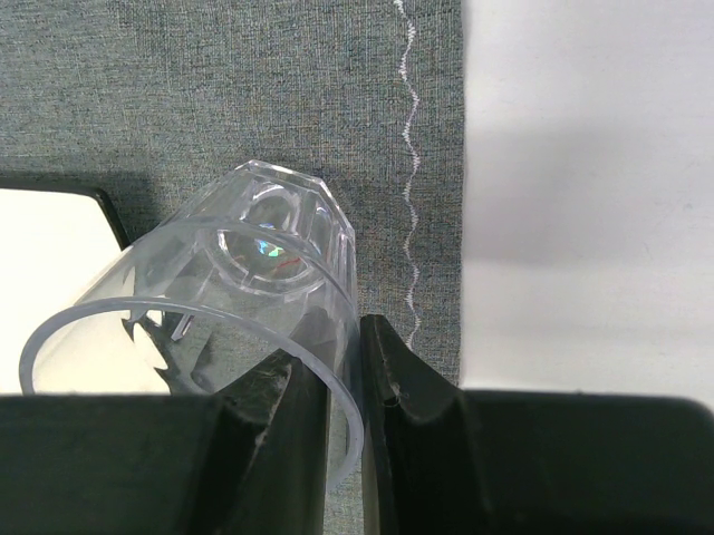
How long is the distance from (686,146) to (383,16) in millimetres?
122

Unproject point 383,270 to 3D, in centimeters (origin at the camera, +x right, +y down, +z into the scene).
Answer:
(1.3, 0.3, 20.0)

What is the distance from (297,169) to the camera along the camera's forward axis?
18.9 cm

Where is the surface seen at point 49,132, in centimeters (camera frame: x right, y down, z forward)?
(-14.2, -6.2, 20.2)

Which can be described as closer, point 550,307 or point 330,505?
point 550,307

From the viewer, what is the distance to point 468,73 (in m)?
0.17

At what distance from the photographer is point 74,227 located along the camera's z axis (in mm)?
194

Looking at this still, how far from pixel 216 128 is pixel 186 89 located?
0.78 inches

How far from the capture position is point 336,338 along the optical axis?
118 millimetres

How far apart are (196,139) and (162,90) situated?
0.02 metres

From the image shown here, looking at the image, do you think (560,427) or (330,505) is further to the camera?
(330,505)

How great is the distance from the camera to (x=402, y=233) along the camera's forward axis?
191 mm

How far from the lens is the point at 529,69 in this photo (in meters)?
0.16

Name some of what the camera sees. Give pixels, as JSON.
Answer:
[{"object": "glass", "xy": [257, 256]}]

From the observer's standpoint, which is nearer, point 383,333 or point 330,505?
point 383,333

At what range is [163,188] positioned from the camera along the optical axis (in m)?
0.20

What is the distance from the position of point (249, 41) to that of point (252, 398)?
151 mm

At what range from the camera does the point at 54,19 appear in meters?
0.18
